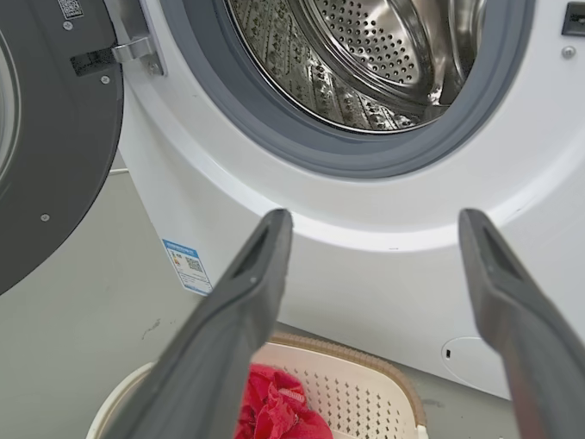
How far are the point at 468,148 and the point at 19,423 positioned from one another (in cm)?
71.2

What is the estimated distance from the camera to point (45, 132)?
0.437 metres

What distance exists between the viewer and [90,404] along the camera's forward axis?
2.200ft

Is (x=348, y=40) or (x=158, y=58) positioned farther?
(x=348, y=40)

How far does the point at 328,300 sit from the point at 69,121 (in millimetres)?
352

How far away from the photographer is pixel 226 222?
1.883ft

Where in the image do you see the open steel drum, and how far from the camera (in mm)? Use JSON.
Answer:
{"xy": [354, 21], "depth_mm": 723}

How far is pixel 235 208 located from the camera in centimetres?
54.3

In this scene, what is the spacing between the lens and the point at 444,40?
66.6 centimetres

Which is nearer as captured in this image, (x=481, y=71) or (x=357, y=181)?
(x=481, y=71)

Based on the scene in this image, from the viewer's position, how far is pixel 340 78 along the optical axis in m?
0.755

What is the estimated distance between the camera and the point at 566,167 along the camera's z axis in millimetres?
299

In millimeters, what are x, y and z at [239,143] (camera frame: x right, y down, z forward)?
(-60, -87, 500)

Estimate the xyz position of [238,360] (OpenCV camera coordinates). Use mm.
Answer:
(-10, 26, 83)

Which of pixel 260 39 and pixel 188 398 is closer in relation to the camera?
pixel 188 398

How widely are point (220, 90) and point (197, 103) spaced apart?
42 millimetres

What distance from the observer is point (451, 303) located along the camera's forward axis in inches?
17.90

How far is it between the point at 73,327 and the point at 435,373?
0.609 meters
